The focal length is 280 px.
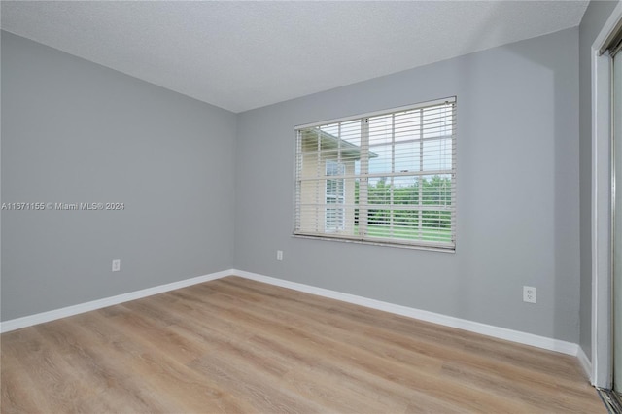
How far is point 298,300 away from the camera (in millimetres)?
3246

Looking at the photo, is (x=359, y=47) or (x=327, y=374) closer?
(x=327, y=374)

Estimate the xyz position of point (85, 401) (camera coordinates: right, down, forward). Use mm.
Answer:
(-1233, 1063, 1554)

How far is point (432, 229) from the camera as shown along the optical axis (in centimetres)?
276

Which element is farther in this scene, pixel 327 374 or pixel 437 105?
pixel 437 105

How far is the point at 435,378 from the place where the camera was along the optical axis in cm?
181

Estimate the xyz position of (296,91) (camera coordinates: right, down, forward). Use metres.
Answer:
(-0.18, -1.44, 3.55)

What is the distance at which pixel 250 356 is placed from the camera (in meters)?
2.04

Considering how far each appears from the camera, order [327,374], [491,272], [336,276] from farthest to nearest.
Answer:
[336,276], [491,272], [327,374]

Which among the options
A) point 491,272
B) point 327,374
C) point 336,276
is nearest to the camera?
point 327,374

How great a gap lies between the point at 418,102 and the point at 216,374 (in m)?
2.87

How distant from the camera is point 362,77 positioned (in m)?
3.10

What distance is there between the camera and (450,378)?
1809mm

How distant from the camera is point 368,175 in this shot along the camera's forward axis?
10.4 ft

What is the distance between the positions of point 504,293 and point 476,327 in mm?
394

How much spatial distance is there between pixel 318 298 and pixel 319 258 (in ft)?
1.52

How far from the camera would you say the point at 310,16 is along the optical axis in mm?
2123

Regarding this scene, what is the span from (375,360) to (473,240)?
53.4 inches

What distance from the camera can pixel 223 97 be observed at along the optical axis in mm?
3762

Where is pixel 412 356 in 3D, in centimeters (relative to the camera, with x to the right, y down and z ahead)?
(74, 109, 207)

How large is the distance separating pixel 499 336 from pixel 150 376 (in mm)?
2648

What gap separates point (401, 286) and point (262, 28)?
104 inches

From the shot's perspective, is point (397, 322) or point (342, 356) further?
point (397, 322)
